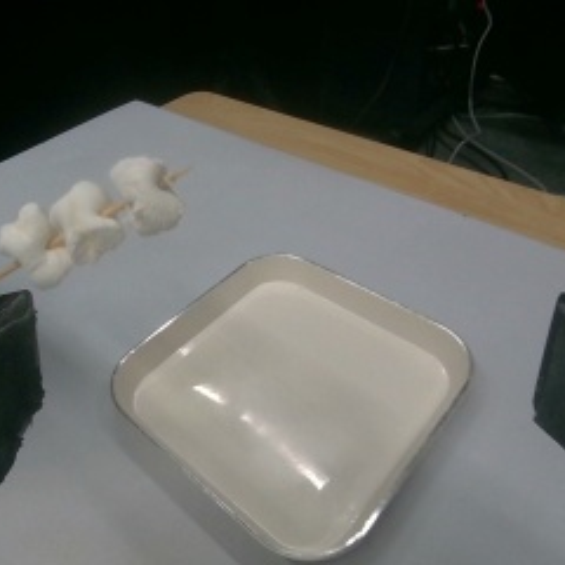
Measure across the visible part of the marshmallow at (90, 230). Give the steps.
Actual span ≈ 2.3 cm
Edge pixels: (70, 192), (102, 252)
Span in pixels = √((102 − 70)² + (252 − 192)²) = 68 px
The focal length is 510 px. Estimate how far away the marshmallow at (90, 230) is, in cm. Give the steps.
Depth = focal length × actual span / span in pixels = 510 × 2.3 / 68 = 17.2 cm
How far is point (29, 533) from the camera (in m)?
0.23
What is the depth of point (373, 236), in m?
0.37
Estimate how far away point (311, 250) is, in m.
0.36
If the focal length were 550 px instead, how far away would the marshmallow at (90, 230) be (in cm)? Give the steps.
Depth = focal length × actual span / span in pixels = 550 × 2.3 / 68 = 18.6 cm
